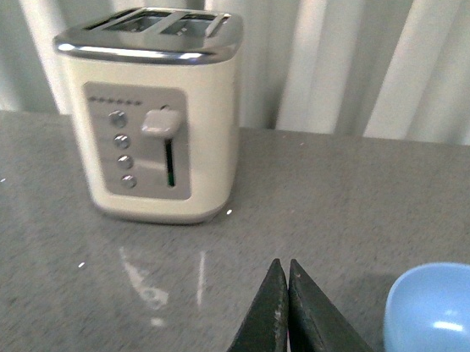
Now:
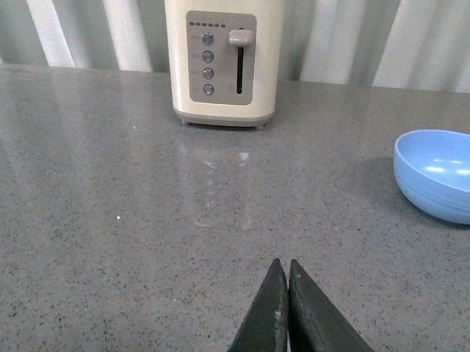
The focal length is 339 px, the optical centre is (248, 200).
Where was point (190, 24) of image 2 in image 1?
[90, 99]
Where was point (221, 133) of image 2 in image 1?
[155, 230]
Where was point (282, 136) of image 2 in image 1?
[238, 235]
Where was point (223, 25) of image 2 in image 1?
[138, 102]
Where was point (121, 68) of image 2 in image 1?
[59, 110]
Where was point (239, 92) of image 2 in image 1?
[171, 186]
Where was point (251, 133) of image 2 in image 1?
[197, 227]
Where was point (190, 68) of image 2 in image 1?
[99, 154]
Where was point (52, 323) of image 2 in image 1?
out of view
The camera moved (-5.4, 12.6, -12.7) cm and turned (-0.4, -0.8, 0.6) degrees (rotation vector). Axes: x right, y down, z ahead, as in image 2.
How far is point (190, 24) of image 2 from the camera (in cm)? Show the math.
In image 1: (90, 99)
Lens distortion: small
Without the rotation = (90, 99) rotated by (0.4, 0.8, -0.6) degrees = (94, 99)
Disparity in x = 94 - 190 = -96 px
Pixels from centre = 94 - 248 = -154 px
Depth = (focal length * move right - pixels from centre * move ahead) / disparity = (339 * (-5.4) - (-154) * (-12.7)) / (-96) = (-1830.6 - 1955.8) / (-96) = -3786.4 / (-96) = 39.4 cm
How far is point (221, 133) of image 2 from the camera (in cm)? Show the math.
In image 1: (155, 230)
Lens distortion: small
Without the rotation = (155, 230) rotated by (0.4, 0.8, -0.6) degrees = (160, 228)
Disparity in y = 228 - 133 = 95 px
Pixels from centre = 228 - 200 = 28 px
Depth = (focal length * move down - pixels from centre * move ahead) / disparity = (339 * 12.6 - 28 * (-12.7)) / 95 = (4271.4 - (-355.6)) / 95 = 4627 / 95 = 48.7 cm
